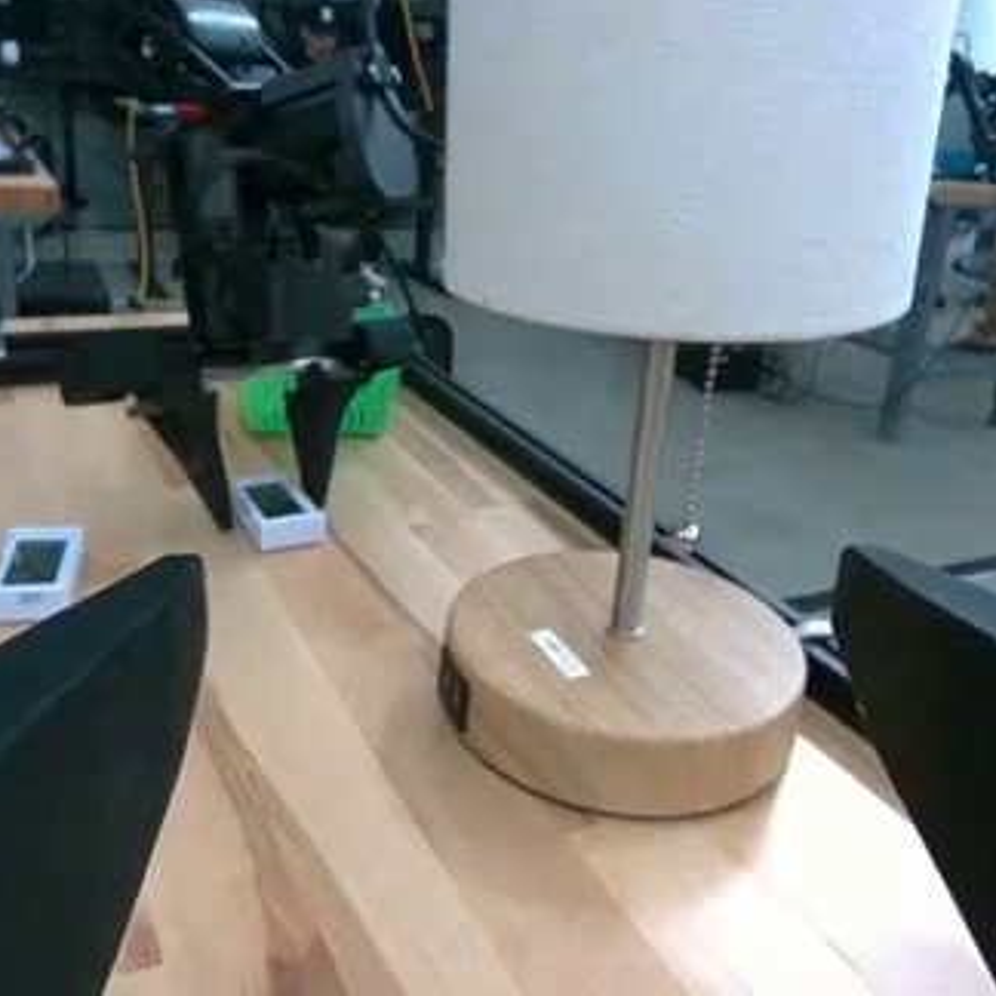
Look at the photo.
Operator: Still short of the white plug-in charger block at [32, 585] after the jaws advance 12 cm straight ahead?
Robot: Yep
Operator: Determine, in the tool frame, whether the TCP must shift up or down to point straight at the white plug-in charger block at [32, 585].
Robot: Shift down.
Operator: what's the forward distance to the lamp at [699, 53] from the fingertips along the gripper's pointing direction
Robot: Approx. 17.7 cm.
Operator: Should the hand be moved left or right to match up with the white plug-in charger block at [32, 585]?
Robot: Left!
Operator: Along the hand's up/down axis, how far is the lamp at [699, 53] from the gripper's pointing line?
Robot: Estimate: 5.9 cm up.
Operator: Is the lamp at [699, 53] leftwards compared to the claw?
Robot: Nope
